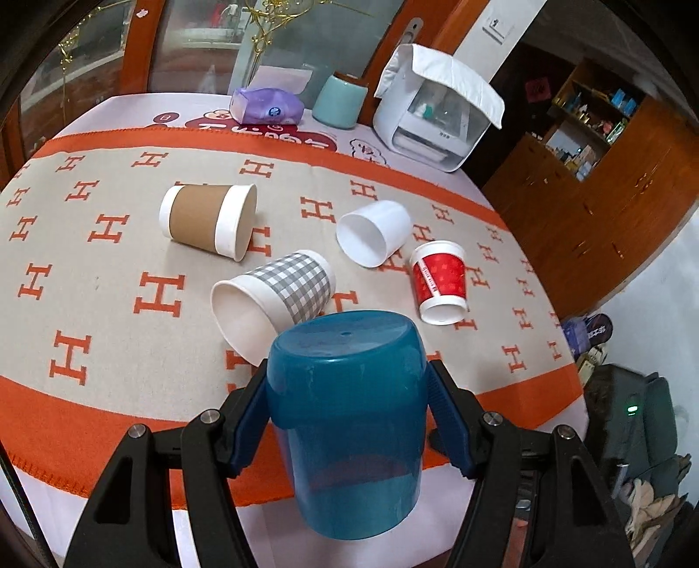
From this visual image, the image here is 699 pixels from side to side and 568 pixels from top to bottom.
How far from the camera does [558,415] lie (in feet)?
1.02

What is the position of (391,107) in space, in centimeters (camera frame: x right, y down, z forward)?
(10.5, -46.2, 53.1)

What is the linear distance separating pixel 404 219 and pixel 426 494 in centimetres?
30.4

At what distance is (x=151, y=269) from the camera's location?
20.4cm

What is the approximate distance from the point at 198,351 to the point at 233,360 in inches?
1.17

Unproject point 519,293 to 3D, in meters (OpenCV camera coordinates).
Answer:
(0.337, -0.006, 0.452)

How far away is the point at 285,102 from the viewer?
43.2cm

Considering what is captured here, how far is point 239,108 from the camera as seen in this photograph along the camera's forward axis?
399mm

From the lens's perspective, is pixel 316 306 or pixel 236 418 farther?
pixel 316 306

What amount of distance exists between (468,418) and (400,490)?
4.9 centimetres

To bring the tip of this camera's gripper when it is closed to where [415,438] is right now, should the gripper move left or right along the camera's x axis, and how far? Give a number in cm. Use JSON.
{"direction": "right", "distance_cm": 2.6}

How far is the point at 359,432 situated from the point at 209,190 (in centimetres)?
22.7

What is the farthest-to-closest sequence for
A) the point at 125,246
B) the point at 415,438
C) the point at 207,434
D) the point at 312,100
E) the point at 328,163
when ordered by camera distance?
the point at 312,100 > the point at 328,163 > the point at 125,246 > the point at 415,438 > the point at 207,434

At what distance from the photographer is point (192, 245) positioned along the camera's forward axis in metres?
0.23

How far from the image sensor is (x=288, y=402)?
0.08 m

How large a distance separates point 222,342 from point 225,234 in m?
0.09

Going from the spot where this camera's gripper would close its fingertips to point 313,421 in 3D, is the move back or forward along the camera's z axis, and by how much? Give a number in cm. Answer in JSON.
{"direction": "back", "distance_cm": 5.1}

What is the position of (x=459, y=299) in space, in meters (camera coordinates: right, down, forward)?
(0.117, 0.002, 0.266)

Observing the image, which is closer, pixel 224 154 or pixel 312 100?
pixel 224 154

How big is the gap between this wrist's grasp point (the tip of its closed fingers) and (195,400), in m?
0.13

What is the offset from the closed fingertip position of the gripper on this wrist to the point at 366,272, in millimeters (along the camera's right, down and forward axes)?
(22, -63, 180)

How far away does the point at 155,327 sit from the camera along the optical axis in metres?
0.18

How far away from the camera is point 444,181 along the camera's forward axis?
61.7 cm

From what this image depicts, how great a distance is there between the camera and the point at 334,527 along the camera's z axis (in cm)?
8.5

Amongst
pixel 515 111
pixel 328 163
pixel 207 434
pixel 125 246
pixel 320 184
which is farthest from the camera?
pixel 515 111

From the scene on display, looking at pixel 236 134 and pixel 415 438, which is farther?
pixel 236 134

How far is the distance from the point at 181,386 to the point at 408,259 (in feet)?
1.01
